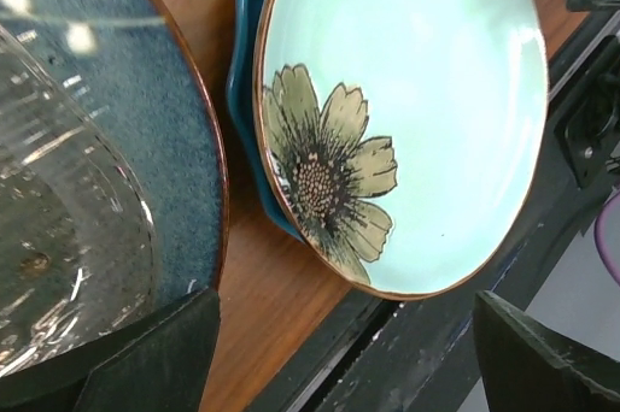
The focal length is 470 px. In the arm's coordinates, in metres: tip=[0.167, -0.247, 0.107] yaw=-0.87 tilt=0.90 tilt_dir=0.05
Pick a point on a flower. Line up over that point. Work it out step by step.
Flower: at (329, 168)
Going straight down, the gripper lands at: (226, 242)
Gap right in the picture ≈ 0.036 m
Gap up in the picture ≈ 0.036 m
Picture right, in the arm's axes = (cos(yaw), sin(yaw)) = (cos(-0.87), sin(-0.87)) = (0.645, -0.764)
Picture up, in the arm's axes = (-sin(yaw), cos(yaw)) = (0.764, 0.645)
Move = gap right · picture right + gap up · picture up = 0.036 · (0.645, -0.764) + 0.036 · (0.764, 0.645) = (0.051, -0.004) m
Target = tip + move = (0.167, -0.247) + (0.051, -0.004) = (0.218, -0.251) m
Length of the move = √(0.051² + (-0.004)²) = 0.051 m
Lined up before the move (within 0.02 m)? 0.051 ≥ 0.02, so no
